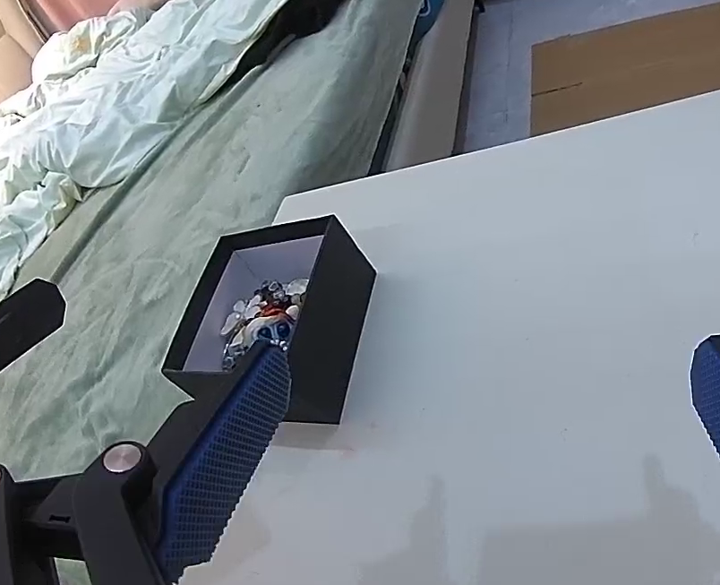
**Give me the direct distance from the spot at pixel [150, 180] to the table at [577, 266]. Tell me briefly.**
About 629 millimetres.

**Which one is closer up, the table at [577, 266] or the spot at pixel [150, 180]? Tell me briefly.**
That's the table at [577, 266].

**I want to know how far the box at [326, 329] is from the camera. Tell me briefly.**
The box at [326, 329] sits about 329 millimetres away.

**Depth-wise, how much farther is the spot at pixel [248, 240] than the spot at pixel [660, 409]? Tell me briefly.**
That's about 171 millimetres.

